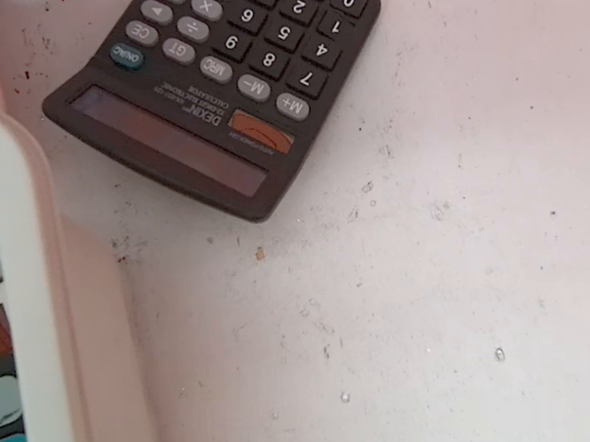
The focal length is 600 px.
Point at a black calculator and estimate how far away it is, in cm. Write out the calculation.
Pixel: (200, 98)
Endpoints: (126, 12), (327, 116)
Apparent size = sqrt((327 - 126)^2 + (116 - 12)^2) = 226 px
Actual size ≈ 11.8 cm
Depth = focal length * actual size / apparent size = 600 * 11.8 / 226 = 31.3 cm
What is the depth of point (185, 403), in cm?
28.5
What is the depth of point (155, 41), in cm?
30.5
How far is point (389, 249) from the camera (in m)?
0.30
